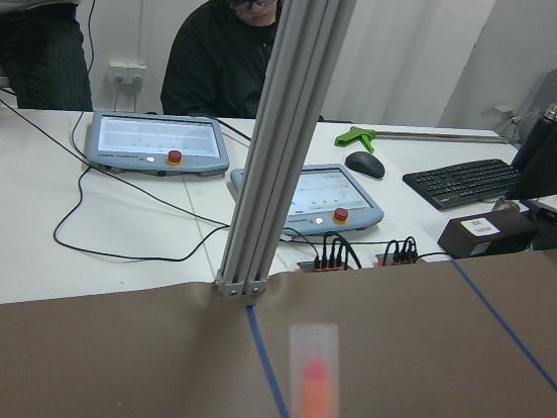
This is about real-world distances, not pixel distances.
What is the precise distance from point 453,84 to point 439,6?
393 mm

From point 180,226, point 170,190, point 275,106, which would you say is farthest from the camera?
point 170,190

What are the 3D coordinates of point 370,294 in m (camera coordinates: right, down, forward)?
(0.140, 0.129, 0.712)

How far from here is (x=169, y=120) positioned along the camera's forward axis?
44.97 inches

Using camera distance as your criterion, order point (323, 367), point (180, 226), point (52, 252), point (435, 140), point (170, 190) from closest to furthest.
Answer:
point (323, 367)
point (52, 252)
point (180, 226)
point (170, 190)
point (435, 140)

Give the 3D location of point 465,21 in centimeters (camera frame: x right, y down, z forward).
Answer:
(86.9, -87.0, 214.7)

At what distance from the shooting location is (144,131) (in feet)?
3.545

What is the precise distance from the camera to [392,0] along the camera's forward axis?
8.208 feet

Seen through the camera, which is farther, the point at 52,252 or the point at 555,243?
the point at 555,243

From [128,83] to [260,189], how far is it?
200.6cm

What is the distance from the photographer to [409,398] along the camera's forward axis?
1.909ft

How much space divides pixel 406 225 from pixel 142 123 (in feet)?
2.164

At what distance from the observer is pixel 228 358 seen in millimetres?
567

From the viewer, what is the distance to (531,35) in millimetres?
2179

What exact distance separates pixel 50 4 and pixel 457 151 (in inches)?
49.76

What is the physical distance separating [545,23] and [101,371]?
2.424 m

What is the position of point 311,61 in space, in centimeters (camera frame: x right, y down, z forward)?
(3.2, -14.6, 46.0)

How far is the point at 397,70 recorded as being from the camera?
2.569 meters

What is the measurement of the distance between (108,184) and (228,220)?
0.831ft

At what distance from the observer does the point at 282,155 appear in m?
0.522

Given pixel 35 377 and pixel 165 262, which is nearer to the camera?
pixel 35 377

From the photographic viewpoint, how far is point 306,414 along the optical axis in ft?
0.471
